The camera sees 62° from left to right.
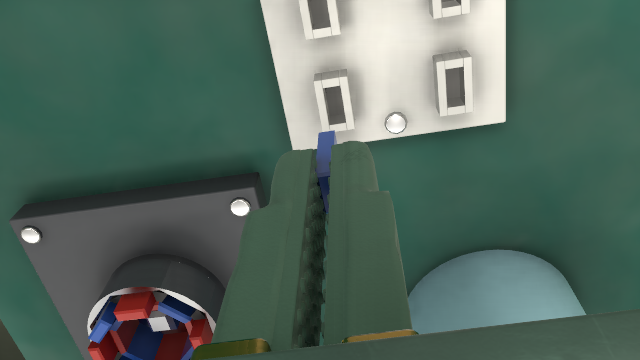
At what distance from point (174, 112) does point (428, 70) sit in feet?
0.337

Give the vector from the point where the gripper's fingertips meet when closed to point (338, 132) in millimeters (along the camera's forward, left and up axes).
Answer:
(58, -5, 18)

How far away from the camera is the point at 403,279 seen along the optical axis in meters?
0.094

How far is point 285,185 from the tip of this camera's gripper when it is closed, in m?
0.025

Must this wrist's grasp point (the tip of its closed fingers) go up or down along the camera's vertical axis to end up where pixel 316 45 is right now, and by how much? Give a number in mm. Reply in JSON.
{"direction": "up", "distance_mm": 48}

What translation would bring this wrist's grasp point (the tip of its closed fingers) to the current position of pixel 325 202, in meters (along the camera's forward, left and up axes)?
(-0.006, 0.001, -0.007)

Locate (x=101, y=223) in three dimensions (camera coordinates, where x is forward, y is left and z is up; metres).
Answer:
(0.228, 0.094, -0.019)

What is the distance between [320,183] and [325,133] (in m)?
0.026

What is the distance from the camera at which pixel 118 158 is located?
22.8 centimetres

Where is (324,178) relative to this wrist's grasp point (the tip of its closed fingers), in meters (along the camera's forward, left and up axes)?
(-0.010, 0.001, -0.001)

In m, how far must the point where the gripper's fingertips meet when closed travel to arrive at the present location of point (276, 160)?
0.077

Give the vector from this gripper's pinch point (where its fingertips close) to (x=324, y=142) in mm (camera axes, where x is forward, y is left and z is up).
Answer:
(6, 1, 10)

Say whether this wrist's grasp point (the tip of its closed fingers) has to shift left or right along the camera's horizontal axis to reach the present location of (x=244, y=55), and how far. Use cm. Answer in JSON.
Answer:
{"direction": "left", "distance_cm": 3.2}

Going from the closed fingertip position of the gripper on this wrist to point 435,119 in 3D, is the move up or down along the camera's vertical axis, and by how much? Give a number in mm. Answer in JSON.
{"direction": "up", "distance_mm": 22}

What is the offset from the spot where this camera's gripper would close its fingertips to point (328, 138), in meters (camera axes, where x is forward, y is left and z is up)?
(0.008, 0.000, 0.011)

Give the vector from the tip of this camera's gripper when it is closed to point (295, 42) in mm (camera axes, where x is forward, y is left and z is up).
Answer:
(41, 11, 49)

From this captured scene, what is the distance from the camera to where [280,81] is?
0.201 meters

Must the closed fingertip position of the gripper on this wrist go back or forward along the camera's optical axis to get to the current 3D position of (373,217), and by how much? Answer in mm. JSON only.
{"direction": "back", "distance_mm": 42}

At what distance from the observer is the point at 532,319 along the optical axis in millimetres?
207
